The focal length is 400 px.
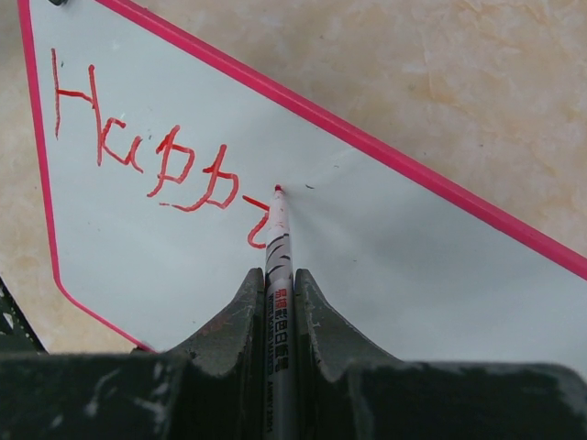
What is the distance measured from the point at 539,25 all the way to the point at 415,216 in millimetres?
343

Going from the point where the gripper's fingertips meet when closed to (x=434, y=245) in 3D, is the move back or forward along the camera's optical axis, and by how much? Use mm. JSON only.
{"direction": "forward", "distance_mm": 24}

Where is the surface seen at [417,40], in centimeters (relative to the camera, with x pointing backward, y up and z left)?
(-38.8, 17.6, -12.2)

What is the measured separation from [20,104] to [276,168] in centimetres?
35.8

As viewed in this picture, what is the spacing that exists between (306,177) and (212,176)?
0.173ft

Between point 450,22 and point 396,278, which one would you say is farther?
point 450,22

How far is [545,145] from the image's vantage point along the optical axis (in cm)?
37.5

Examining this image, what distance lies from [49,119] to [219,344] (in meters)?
0.212

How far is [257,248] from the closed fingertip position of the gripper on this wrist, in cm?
7.3

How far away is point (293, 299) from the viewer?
0.382ft

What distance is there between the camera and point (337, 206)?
18.2 cm

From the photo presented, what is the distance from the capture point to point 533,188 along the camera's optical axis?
0.372m

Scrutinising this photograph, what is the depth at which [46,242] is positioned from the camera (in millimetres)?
389

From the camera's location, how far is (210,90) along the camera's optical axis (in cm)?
17.3

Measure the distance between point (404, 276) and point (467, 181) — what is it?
0.743 ft

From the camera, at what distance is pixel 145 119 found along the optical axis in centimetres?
19.9

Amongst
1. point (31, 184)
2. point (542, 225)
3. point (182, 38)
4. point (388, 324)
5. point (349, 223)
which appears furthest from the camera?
point (31, 184)

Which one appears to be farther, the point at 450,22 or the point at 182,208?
the point at 450,22

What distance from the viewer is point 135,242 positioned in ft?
0.865

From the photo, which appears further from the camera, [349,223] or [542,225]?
[542,225]

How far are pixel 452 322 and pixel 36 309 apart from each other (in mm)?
383

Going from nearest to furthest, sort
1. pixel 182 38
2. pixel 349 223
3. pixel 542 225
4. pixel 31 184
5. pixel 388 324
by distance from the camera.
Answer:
pixel 182 38 → pixel 349 223 → pixel 388 324 → pixel 542 225 → pixel 31 184

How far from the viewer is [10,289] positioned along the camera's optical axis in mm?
387

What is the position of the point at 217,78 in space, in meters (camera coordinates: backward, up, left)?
(-0.168, 0.060, 0.032)

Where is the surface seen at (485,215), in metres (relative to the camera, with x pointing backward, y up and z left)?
(-0.157, 0.002, -0.076)

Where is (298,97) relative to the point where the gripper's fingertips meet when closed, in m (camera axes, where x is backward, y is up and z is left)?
(-0.013, 0.071, -0.005)

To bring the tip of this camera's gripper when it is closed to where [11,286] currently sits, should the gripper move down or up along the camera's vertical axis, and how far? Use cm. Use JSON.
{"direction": "down", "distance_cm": 4.4}
